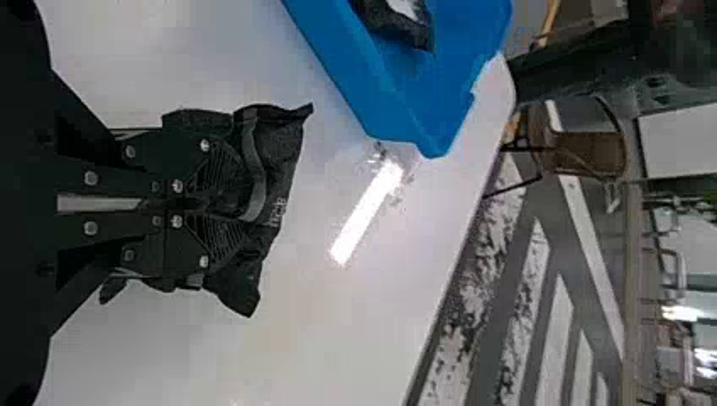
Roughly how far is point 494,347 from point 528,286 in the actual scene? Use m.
0.719 m

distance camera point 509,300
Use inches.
98.1 in

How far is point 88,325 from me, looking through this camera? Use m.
0.193 m

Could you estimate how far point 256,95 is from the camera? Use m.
0.277 m

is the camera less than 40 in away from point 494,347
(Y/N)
N

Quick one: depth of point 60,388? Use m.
0.183 m

